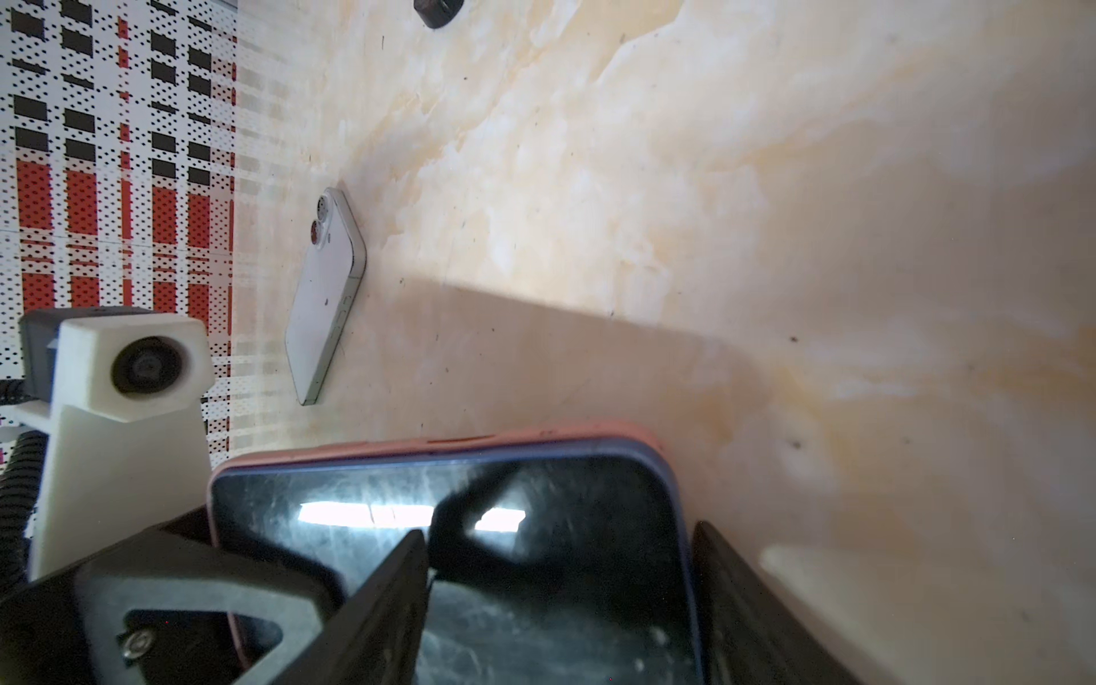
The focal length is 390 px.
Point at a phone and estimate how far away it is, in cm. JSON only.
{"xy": [333, 269], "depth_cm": 24.3}
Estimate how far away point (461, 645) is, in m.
0.099
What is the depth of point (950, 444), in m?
0.066
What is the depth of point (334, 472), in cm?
10.6
